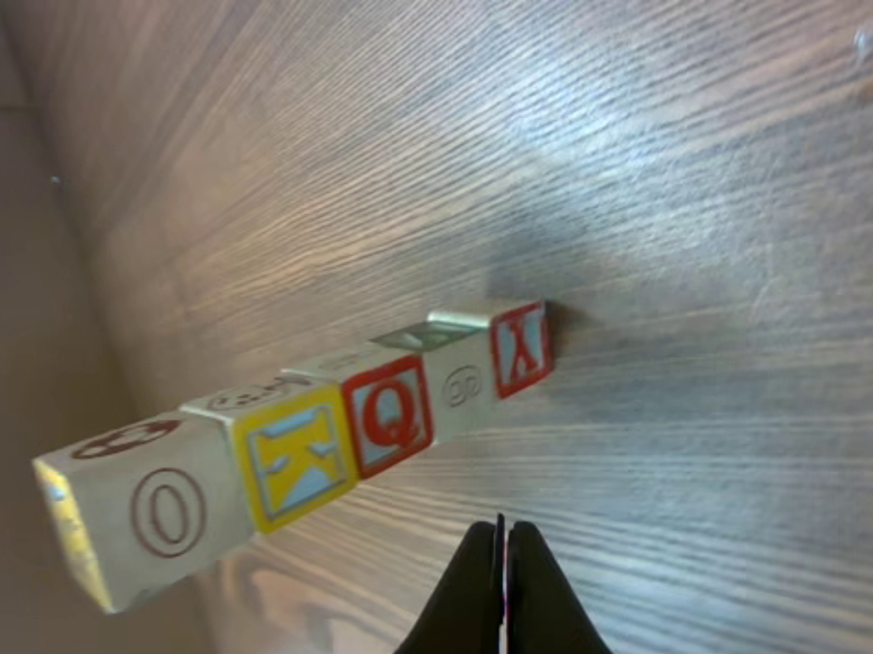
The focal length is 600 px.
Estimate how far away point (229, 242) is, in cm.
38.1
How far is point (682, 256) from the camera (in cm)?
17.8
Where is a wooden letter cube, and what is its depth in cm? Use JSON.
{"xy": [144, 496], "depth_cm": 11.9}
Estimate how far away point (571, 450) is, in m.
0.228
